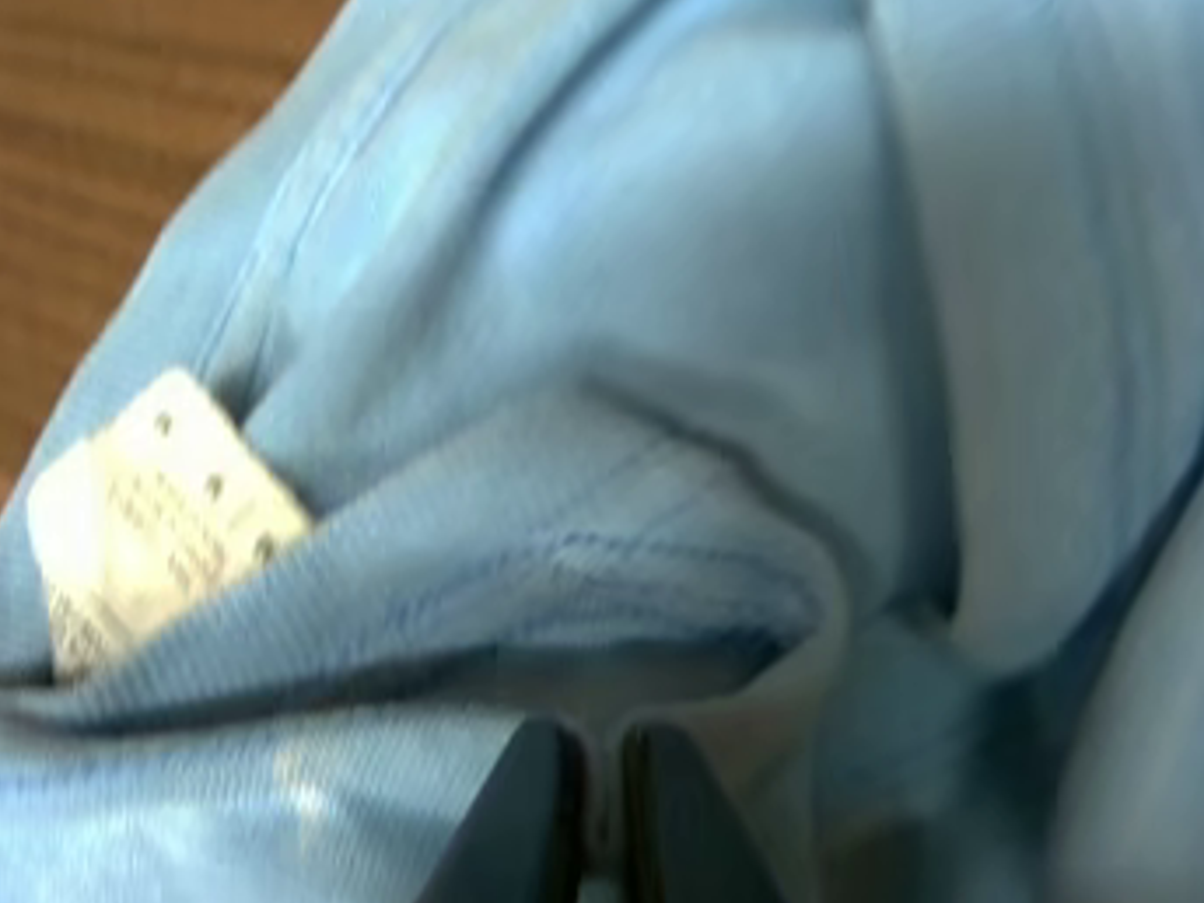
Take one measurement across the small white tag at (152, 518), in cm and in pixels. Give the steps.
Actual size ≈ 2.9 cm
Edge pixels: (46, 603), (243, 446)
Size in the image = sqrt((243 - 46)^2 + (603 - 446)^2) = 252 px
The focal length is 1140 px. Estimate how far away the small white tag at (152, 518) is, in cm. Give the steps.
Distance = focal length * actual size / size in the image = 1140 * 2.9 / 252 = 13.1 cm
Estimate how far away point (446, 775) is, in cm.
10.6
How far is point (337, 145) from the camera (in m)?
0.136
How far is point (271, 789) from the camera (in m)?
0.109
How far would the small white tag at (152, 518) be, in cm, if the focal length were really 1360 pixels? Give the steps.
Distance = focal length * actual size / size in the image = 1360 * 2.9 / 252 = 15.7 cm
